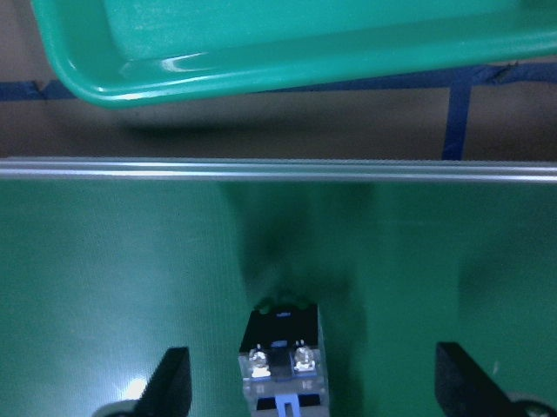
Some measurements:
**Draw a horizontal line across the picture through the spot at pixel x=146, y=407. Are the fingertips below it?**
No.

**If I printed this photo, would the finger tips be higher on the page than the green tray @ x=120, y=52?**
No.

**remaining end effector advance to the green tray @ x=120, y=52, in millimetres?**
The green tray @ x=120, y=52: 55 millimetres.

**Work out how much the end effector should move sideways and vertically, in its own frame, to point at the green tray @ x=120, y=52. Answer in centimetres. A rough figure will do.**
Move the gripper 9 centimetres left and 13 centimetres up.

